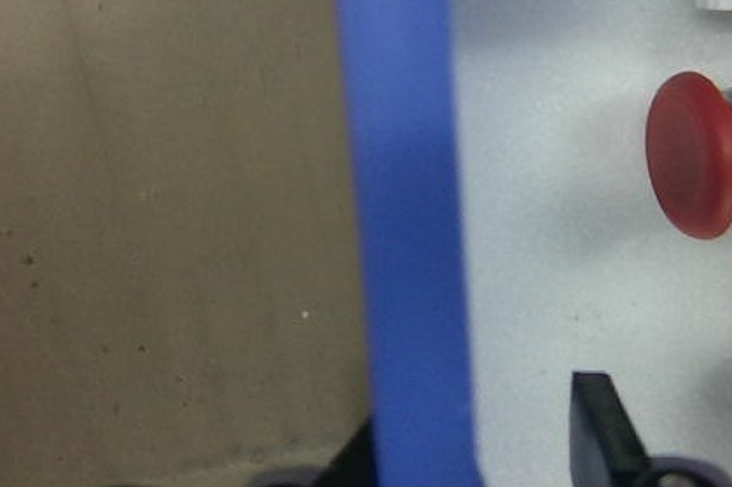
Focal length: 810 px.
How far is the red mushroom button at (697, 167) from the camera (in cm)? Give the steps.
Physical size ≈ 4.4 cm
Edge pixels: (697, 74), (697, 238)
Size in pixels = 238 − 74 = 164 px
Distance from the camera = focal length × physical size ÷ size in pixels = 810 × 4.4 ÷ 164 = 21.7 cm
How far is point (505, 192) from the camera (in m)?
0.24
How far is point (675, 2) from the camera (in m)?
0.24
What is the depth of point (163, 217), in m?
0.23
